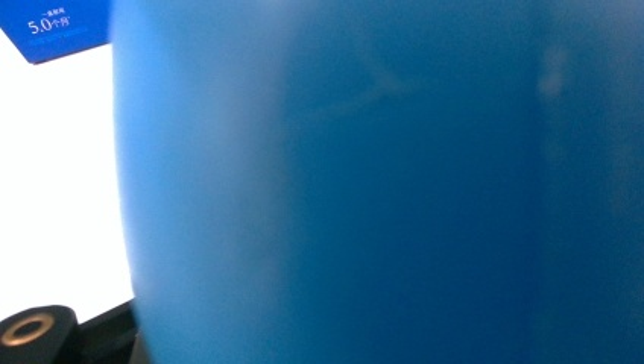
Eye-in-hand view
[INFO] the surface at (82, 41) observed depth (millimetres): 322
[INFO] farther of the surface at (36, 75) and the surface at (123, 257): surface at (36, 75)
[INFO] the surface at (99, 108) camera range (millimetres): 271
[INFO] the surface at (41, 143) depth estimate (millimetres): 248
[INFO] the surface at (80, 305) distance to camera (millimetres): 170
